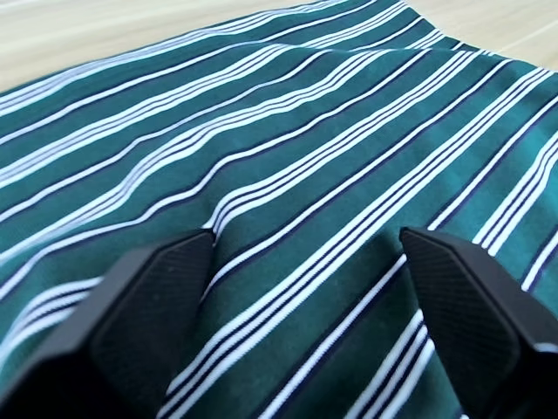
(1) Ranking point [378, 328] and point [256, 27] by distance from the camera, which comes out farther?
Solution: Point [256, 27].
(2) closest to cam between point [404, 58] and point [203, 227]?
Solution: Point [203, 227].
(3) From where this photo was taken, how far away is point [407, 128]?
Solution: 14.1 centimeters.
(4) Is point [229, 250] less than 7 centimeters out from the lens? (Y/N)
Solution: N.
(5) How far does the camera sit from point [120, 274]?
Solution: 6.3 centimeters.
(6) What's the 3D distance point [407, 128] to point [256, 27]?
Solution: 13.2 centimeters.
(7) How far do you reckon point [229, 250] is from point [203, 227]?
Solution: 1.5 centimeters.
